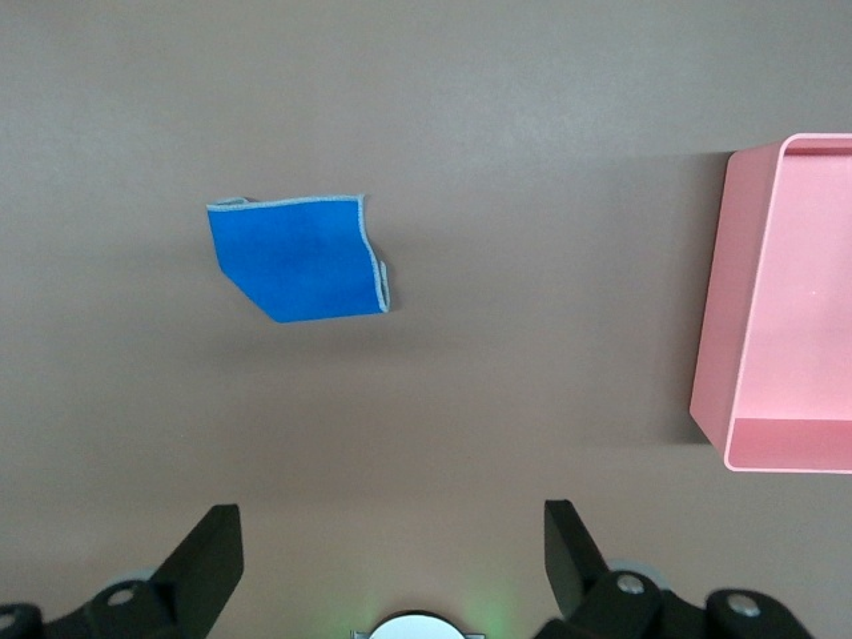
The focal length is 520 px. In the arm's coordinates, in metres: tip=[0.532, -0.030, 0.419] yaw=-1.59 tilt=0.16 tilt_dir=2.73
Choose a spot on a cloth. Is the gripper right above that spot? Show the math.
Cloth: at (297, 257)
Going straight down, the gripper lands at: (439, 274)
Error right in the picture ~ -0.152 m
Error up in the picture ~ 0.022 m
Picture right, in the arm's axes = (cos(yaw), sin(yaw)) = (cos(-1.59), sin(-1.59)) = (-0.019, -1.000)
Picture up, in the arm's axes = (-sin(yaw), cos(yaw)) = (1.000, -0.019)
Move = error right * picture right + error up * picture up = -0.152 * (-0.019, -1.000) + 0.022 * (1.000, -0.019) = (0.025, 0.152) m
Target = tip + move = (0.532, -0.030) + (0.025, 0.152) = (0.557, 0.122) m
Length of the move = sqrt(0.025**2 + 0.152**2) = 0.154 m
Lined up (within 0.02 m)? 0.154 >= 0.02, so no
